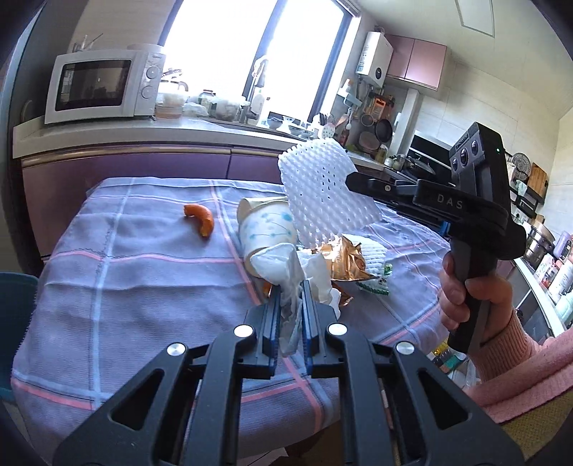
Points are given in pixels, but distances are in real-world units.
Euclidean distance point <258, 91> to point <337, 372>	1.44 m.
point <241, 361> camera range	0.07 m.
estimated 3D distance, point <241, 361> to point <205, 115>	1.25 m.
